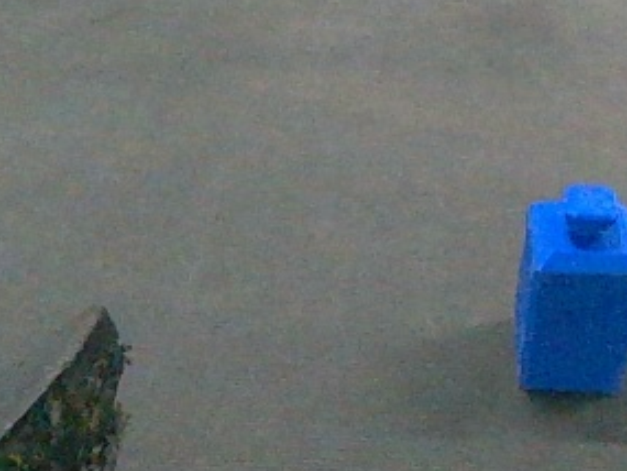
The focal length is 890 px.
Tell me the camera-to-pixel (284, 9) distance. approx. 754 millimetres
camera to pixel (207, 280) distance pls approx. 464 millimetres
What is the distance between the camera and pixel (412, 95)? approx. 620 millimetres
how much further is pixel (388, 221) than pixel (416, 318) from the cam approx. 65 millimetres
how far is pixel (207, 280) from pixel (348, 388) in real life approx. 104 millimetres
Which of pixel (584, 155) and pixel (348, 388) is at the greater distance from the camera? pixel (584, 155)
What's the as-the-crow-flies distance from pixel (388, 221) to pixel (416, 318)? approx. 81 millimetres
